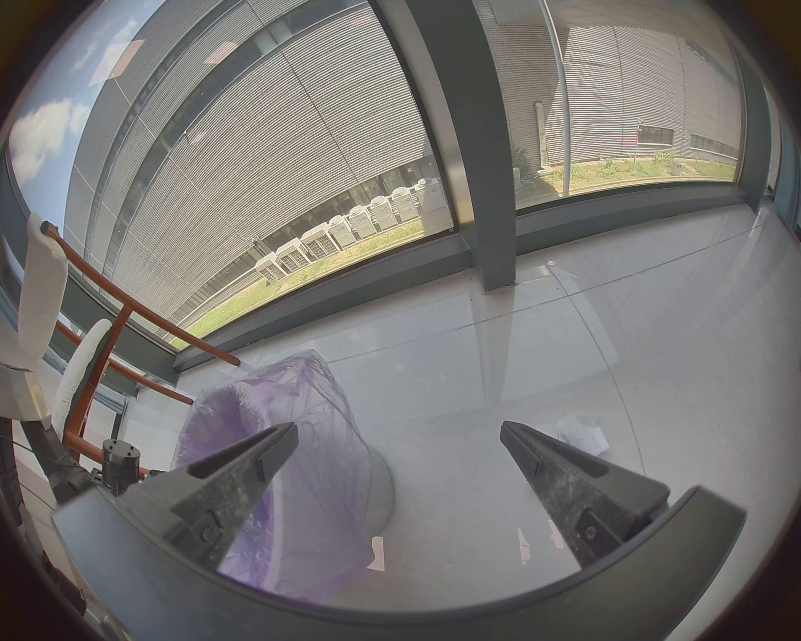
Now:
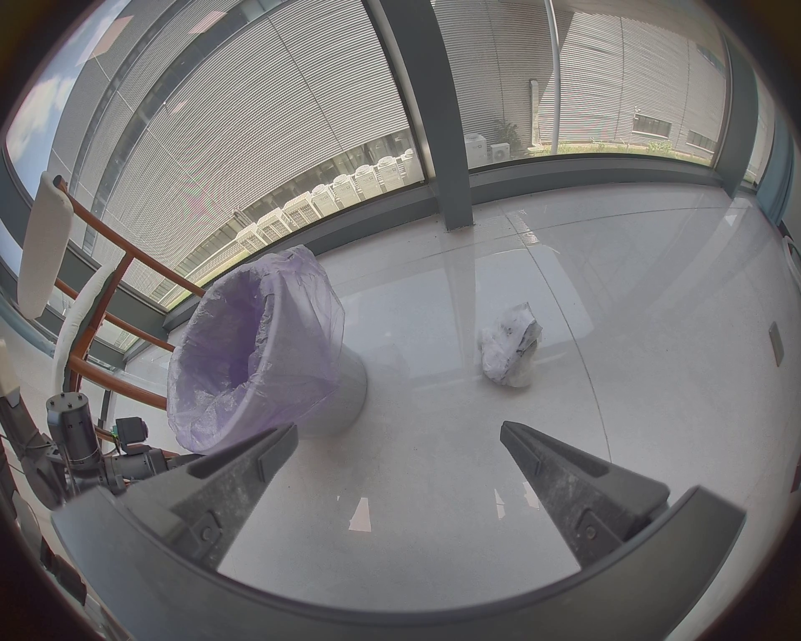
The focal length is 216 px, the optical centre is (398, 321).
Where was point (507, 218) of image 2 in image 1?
[554, 274]
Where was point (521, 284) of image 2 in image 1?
[577, 367]
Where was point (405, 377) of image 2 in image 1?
[440, 485]
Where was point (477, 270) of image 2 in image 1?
[525, 348]
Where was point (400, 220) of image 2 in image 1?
[428, 277]
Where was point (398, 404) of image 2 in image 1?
[432, 514]
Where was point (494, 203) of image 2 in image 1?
[535, 254]
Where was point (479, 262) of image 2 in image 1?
[526, 336]
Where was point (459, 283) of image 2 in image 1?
[505, 366]
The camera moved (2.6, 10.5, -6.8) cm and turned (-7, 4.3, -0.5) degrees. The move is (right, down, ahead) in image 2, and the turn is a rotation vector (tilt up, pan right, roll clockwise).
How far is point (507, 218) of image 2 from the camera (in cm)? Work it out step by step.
Same point in image 1: (554, 274)
Lens distortion: too large to triangulate
Estimated depth ≈ 44.1 cm
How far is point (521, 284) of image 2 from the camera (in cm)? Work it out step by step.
Same point in image 1: (577, 367)
Lens distortion: too large to triangulate
Estimated depth ≈ 36.1 cm
